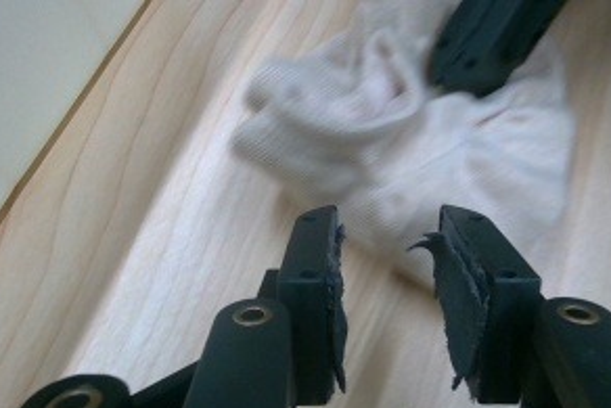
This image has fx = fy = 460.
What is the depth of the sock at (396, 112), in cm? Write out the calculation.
Actual size ≈ 8.7 cm
Endpoints: (295, 57), (565, 204)
Apparent size = √((565 − 295)² + (204 − 57)²) = 307 px
Distance = focal length × actual size / apparent size = 460 × 8.7 / 307 = 13.0 cm
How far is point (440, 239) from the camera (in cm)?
10.2
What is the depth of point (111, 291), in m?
0.136
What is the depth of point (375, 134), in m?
0.114
